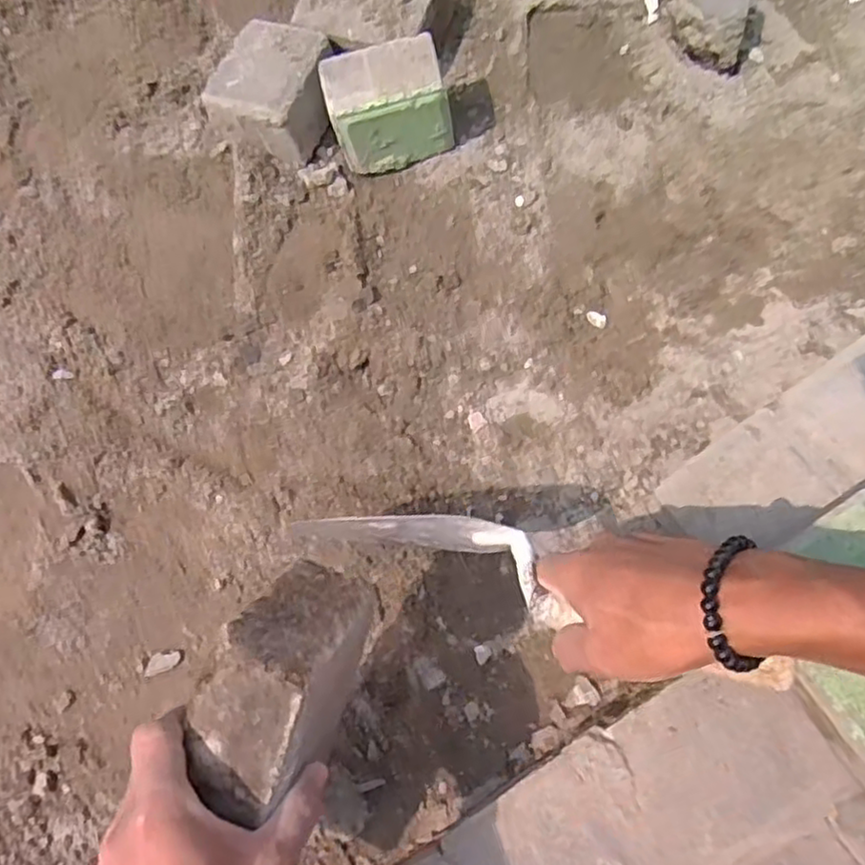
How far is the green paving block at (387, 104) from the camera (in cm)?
64.9
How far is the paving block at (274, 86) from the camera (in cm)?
67.9
